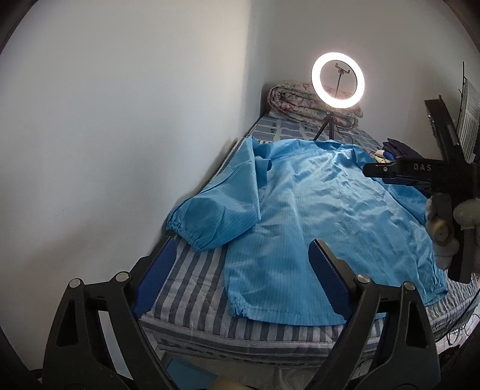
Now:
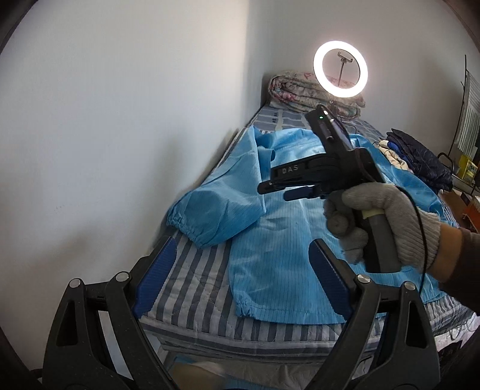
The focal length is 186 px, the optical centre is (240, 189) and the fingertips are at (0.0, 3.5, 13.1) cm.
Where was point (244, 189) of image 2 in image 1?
[240, 197]
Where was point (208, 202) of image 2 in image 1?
[206, 209]
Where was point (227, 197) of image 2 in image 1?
[224, 204]
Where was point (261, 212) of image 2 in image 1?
[256, 219]
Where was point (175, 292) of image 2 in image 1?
[173, 292]
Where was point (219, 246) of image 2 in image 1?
[216, 250]
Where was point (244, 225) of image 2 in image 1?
[240, 231]
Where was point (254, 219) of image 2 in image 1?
[250, 225]
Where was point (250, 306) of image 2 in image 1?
[243, 306]
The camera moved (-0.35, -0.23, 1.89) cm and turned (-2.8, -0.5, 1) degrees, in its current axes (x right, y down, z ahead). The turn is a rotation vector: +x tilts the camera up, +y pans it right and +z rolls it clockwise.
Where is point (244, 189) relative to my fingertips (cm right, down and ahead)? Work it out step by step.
Match in image 1: (240, 197)
Lens distortion: small
Without the rotation = (240, 197) rotated by (2.8, 0.5, -1) degrees = (242, 188)
Disparity in x = 242 - 244 = -2 px, too small to triangulate
Estimated depth ~ 38.3 cm
Right of the camera ~ 0.7 cm
Down from the camera ~ -0.1 cm
From the fingertips = (right, down, depth) - fingertips = (0.7, -0.1, 38.3) - (0.0, 3.5, 13.1) = (0.7, -3.6, 25.2) cm
Between the fingers? no
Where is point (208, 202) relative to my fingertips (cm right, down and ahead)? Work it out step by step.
Match in image 1: (206, 209)
Lens distortion: small
Without the rotation = (206, 209) rotated by (2.8, 0.5, -1) degrees = (208, 200)
Disparity in y = 200 - 202 = -2 px, too small to triangulate
Estimated depth ~ 33.7 cm
Right of the camera = (x - centre x) * depth / focal length = (208 - 240) * 33.7 / 186 = -5.8 cm
Down from the camera = (y - centre y) * depth / focal length = (202 - 189) * 33.7 / 186 = 2.4 cm
From the fingertips = (right, down, depth) - fingertips = (-5.8, 2.4, 33.7) - (0.0, 3.5, 13.1) = (-5.8, -1.1, 20.6) cm
Between the fingers? no
